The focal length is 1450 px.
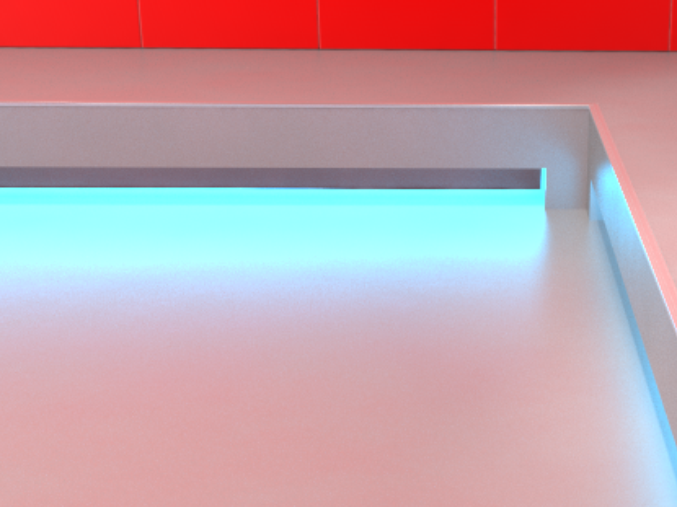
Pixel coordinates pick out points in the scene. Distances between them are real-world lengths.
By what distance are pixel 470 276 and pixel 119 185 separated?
1.14 metres

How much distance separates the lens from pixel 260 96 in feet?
11.7

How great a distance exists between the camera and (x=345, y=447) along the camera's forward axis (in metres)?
2.20

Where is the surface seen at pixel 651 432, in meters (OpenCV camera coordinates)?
(0.48, 0.28, 2.20)

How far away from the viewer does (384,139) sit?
3.46 metres

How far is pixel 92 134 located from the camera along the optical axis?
3.52m

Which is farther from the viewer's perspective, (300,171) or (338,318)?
(300,171)

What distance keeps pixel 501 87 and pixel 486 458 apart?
1679 mm

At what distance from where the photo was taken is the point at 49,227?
3.42m

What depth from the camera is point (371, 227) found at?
3358 mm

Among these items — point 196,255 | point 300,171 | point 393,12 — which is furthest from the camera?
point 393,12

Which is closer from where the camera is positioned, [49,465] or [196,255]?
[49,465]

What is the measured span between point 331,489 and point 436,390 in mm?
399

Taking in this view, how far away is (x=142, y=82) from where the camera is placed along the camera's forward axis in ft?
12.3

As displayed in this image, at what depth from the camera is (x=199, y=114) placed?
349cm

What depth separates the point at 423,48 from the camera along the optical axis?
4194 millimetres

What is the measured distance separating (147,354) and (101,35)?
186 centimetres

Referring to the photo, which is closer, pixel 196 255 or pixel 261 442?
pixel 261 442

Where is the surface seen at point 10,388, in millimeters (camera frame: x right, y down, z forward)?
(-538, 227, 2475)

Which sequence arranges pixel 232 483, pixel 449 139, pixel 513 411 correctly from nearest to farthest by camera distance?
pixel 232 483, pixel 513 411, pixel 449 139

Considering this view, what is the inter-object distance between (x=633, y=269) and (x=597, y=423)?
32 cm

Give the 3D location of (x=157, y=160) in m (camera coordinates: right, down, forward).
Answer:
(-0.42, -0.22, 3.53)

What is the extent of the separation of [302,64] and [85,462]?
200 centimetres
